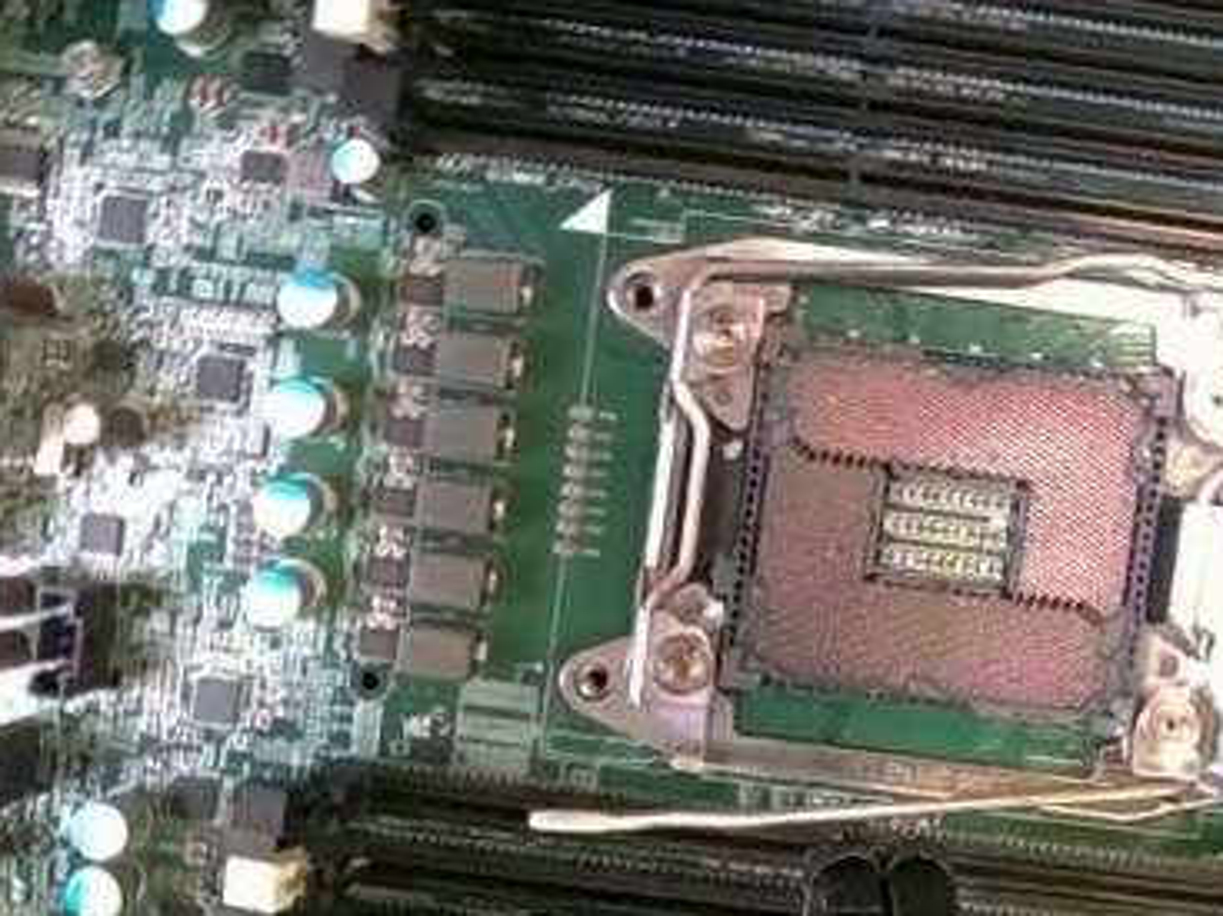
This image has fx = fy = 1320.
Would the empty processor socket make it through a 3 cm-wide passage? Answer yes or no.
Answer: No.
